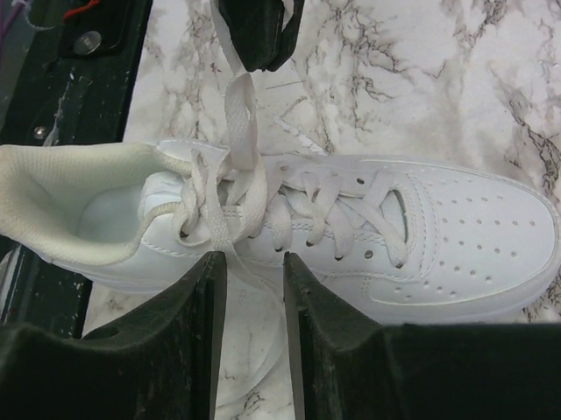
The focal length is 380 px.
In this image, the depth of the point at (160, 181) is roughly 17 centimeters.
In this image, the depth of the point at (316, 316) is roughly 8 centimeters.
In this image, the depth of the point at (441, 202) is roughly 18 centimeters.
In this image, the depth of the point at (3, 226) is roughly 17 centimeters.
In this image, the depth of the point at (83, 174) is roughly 20 centimeters.
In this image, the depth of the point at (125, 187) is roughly 23 centimeters.
